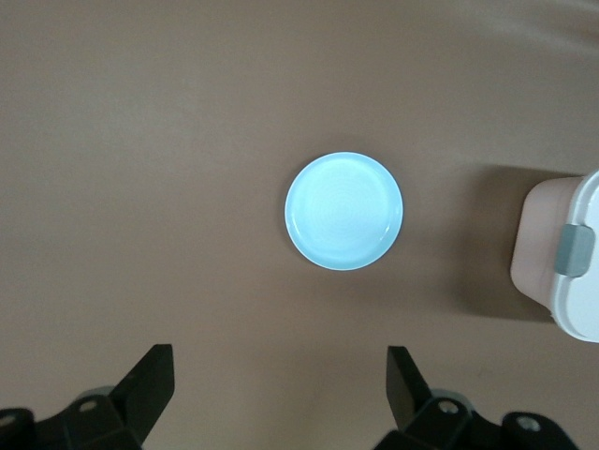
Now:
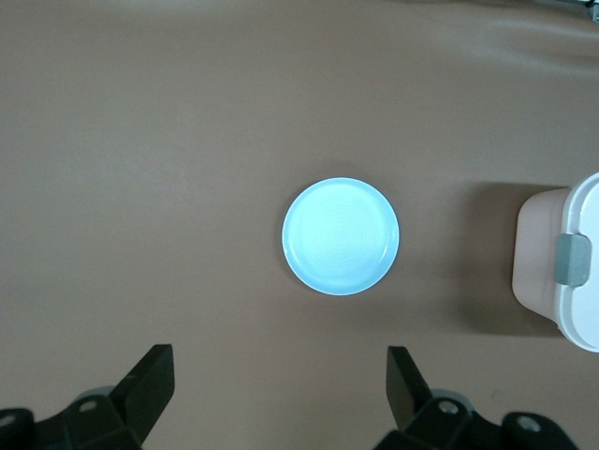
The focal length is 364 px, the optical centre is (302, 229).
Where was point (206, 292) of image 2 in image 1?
[207, 259]
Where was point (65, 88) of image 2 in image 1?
[66, 41]
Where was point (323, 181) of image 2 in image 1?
[329, 155]
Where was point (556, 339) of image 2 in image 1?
[547, 325]
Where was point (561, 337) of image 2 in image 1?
[552, 323]
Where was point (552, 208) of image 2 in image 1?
[560, 197]
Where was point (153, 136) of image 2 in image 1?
[157, 98]
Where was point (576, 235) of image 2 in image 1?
[581, 227]
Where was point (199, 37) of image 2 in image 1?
out of view
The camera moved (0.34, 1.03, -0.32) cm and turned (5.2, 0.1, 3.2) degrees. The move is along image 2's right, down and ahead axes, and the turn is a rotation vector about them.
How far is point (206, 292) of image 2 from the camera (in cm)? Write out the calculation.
Same point in image 1: (207, 259)
Lens distortion: small
Corrected for the turn = (207, 259) rotated by (-5.2, -0.1, -3.2) degrees = (208, 298)
Parallax in y = 298 − 292 = 6 px, too small to triangulate
Estimated depth ≈ 58.2 cm
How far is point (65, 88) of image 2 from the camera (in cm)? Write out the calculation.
Same point in image 1: (66, 41)
Lens distortion: small
Corrected for the turn = (66, 41) rotated by (-5.2, -0.1, -3.2) degrees = (66, 94)
Parallax in y = 94 − 88 = 6 px, too small to triangulate
Estimated depth ≈ 55.5 cm
